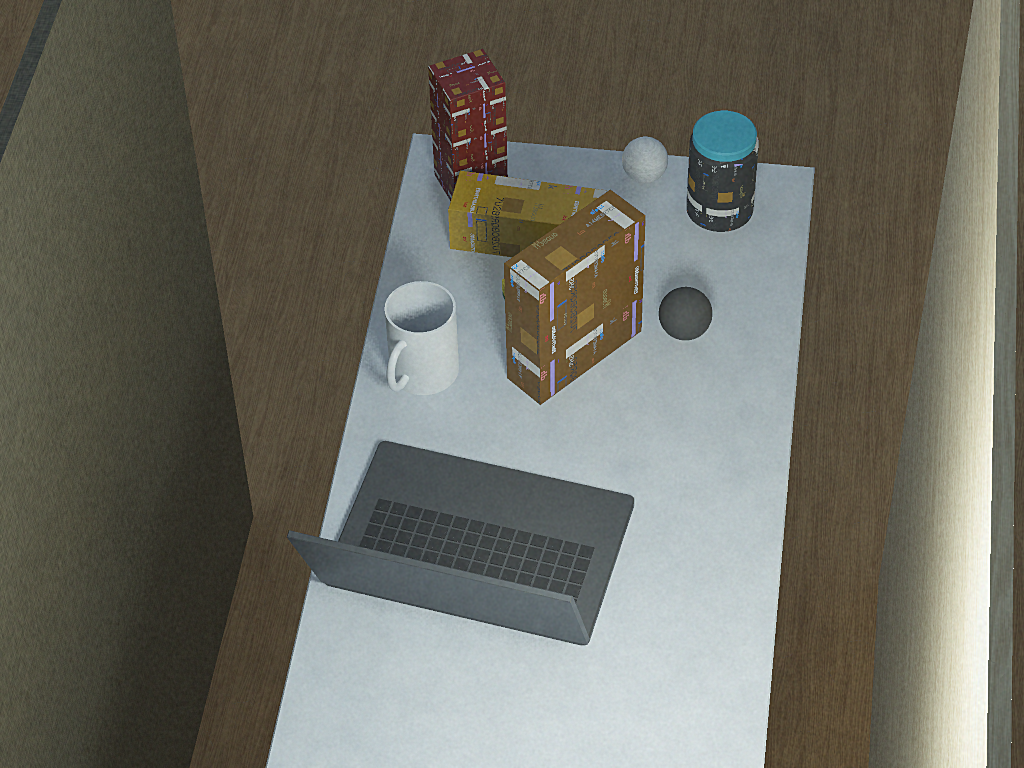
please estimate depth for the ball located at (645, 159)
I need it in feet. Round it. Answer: The distance between the lens and the ball located at (645, 159) is 11ft.
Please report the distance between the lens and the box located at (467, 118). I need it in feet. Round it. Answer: By my estimate, the box located at (467, 118) is 10ft from the camera.
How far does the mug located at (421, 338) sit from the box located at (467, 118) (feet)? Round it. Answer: A straight line from the box located at (467, 118) to the mug located at (421, 338) would be 1ft long.
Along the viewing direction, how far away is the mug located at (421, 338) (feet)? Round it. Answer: The mug located at (421, 338) has a depth from the camera of 10ft.
